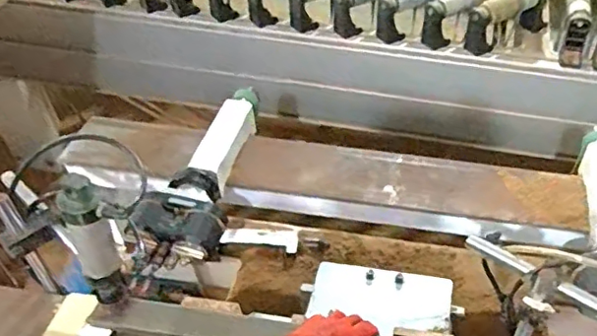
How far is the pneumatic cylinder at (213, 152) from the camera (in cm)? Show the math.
Endpoints: (257, 98), (191, 198)
Actual size ≈ 22.8 cm
Size in the image = √((257 − 191)² + (198 − 98)²) = 120 px
Focal length ≈ 570 px
Depth = focal length × actual size / size in the image = 570 × 22.8 / 120 = 108.3 cm
